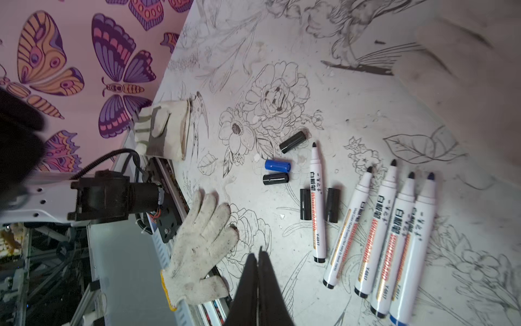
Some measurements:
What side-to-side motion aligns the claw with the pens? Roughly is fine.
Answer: 11 cm to the right
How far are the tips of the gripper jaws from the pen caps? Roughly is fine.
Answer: 16 cm
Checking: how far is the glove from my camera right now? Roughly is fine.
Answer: 33 cm
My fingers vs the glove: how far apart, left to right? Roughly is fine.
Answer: 10 cm to the left
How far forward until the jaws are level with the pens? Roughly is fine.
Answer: 7 cm
